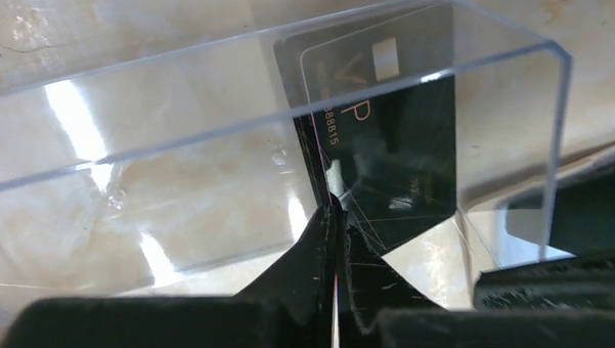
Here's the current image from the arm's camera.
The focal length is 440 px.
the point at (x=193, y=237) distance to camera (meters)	0.179
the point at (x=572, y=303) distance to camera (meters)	0.094
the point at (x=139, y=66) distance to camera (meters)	0.140
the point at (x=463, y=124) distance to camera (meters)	0.167
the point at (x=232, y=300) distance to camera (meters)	0.034
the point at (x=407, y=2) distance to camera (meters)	0.139
